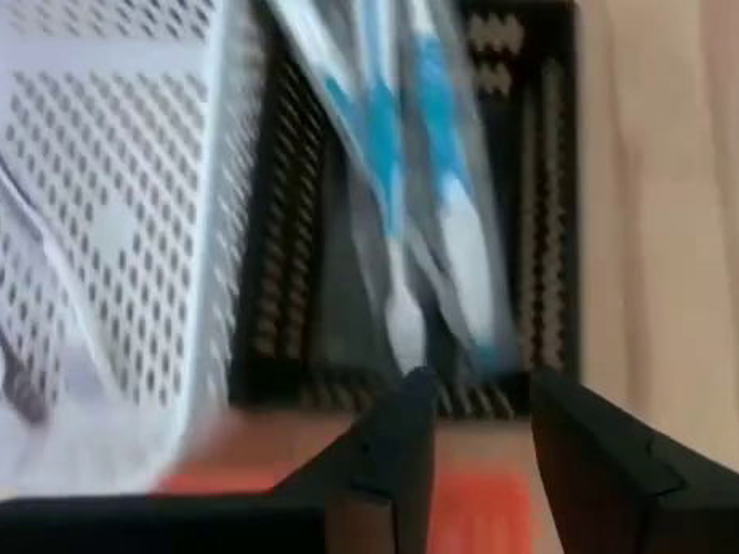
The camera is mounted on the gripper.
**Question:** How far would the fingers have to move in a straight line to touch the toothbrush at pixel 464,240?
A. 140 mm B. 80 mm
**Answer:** B

